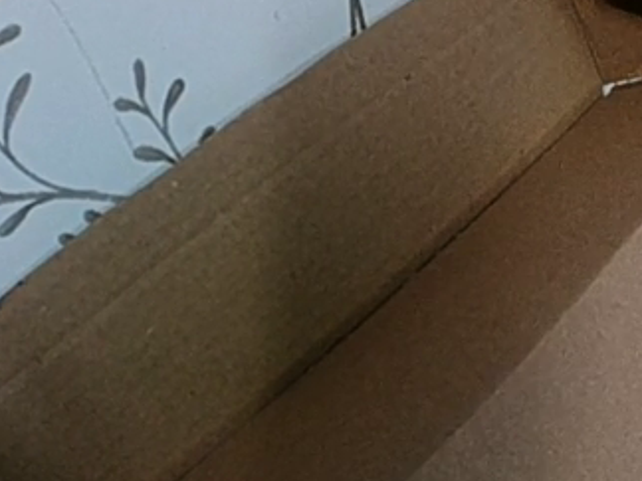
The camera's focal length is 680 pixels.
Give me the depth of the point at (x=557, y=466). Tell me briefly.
100 millimeters or so.
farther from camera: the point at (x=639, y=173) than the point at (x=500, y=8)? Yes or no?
No.
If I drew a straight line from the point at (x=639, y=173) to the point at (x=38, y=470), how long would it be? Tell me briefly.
Straight line: 126 millimeters.
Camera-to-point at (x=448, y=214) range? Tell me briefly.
Close to 142 millimeters.
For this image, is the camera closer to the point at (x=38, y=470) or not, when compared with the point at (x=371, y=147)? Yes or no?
Yes.
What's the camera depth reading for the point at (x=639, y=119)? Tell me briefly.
About 141 millimeters.
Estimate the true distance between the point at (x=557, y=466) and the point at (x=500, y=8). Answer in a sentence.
The distance is about 103 millimeters.
